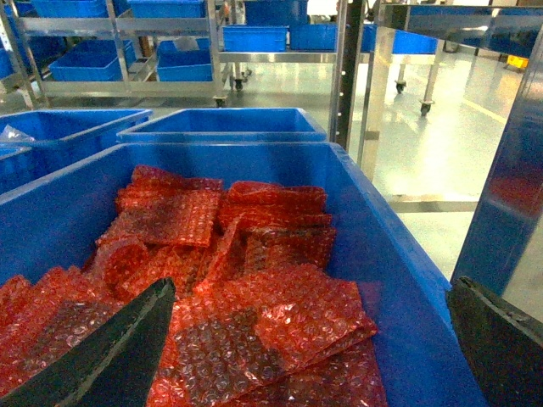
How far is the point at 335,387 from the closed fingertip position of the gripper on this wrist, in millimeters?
158

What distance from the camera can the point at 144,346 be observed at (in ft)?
0.270

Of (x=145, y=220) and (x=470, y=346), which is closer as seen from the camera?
(x=470, y=346)

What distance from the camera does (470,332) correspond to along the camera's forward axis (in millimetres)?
89

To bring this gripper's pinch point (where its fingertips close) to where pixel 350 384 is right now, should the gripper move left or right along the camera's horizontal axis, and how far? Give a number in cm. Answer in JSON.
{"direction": "right", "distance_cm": 4.0}

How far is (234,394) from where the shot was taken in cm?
20.9

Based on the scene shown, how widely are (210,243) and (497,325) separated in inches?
13.68

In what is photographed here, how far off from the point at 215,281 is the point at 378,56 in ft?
2.081

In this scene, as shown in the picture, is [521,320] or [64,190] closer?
[521,320]

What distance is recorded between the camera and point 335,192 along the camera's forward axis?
44.1 centimetres

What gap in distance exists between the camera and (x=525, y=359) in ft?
0.239

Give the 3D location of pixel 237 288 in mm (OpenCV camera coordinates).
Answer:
(-34, 67, 294)

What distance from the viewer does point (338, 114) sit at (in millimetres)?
809

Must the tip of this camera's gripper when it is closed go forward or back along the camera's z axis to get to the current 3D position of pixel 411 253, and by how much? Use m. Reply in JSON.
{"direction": "forward", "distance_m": 0.115}

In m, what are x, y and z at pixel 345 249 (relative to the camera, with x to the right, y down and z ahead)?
(0.075, 0.042, 0.375)

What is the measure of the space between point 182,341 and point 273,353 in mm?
67

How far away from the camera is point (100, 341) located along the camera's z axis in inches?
2.84

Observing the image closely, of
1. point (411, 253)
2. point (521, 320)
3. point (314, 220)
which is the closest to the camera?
point (521, 320)

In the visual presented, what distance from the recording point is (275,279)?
0.303 metres

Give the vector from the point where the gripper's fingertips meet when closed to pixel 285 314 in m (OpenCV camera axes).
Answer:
(-0.003, 0.056, 0.159)

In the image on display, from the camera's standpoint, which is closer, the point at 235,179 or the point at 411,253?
the point at 411,253

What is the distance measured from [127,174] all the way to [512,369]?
1.780 feet

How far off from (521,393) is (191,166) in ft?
1.693

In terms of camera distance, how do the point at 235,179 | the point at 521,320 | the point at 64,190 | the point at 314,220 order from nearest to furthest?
the point at 521,320, the point at 64,190, the point at 314,220, the point at 235,179

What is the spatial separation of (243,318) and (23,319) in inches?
6.08

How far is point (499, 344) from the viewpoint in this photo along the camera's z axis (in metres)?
0.080

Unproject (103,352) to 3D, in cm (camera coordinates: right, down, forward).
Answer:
(-3.5, 2.9, 6.9)
